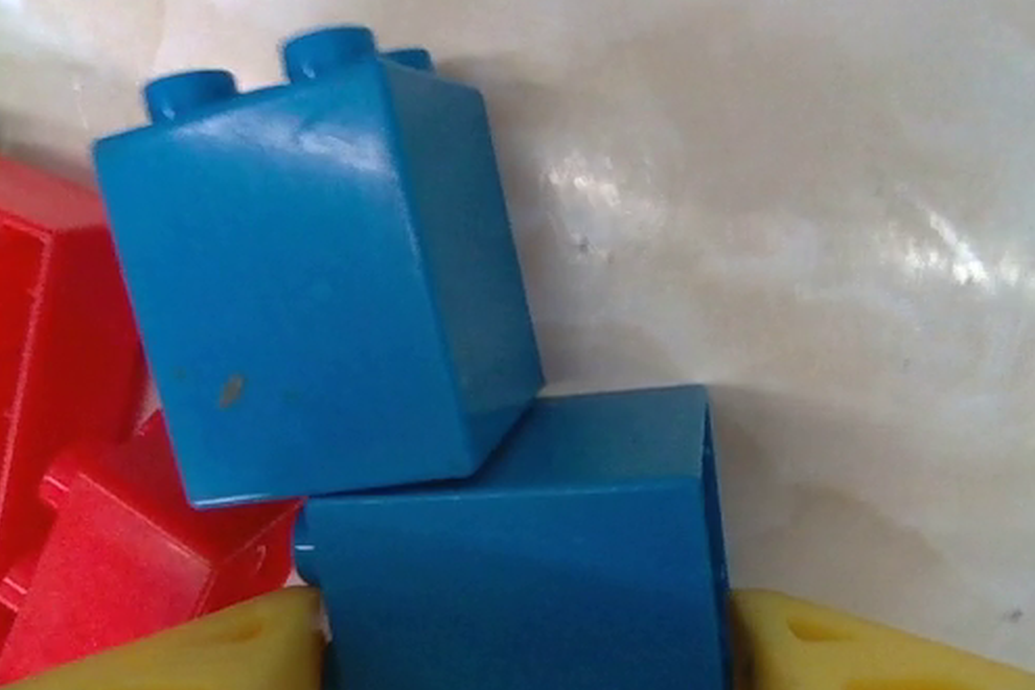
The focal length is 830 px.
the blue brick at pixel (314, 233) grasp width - 4 cm.
